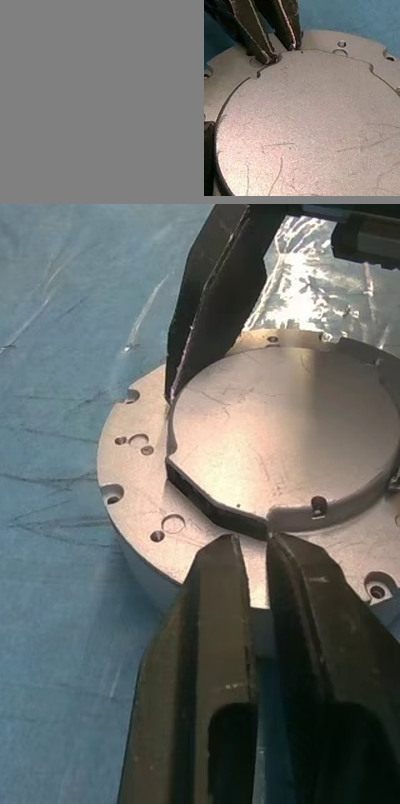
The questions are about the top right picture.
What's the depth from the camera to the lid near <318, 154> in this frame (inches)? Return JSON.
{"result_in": 3.8}
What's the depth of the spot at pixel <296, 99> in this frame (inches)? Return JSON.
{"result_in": 4.1}
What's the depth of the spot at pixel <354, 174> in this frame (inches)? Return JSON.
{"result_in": 3.7}
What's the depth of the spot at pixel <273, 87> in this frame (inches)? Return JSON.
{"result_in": 4.3}
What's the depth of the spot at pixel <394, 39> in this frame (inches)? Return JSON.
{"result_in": 7.3}
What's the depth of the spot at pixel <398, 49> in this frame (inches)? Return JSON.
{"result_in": 7.2}
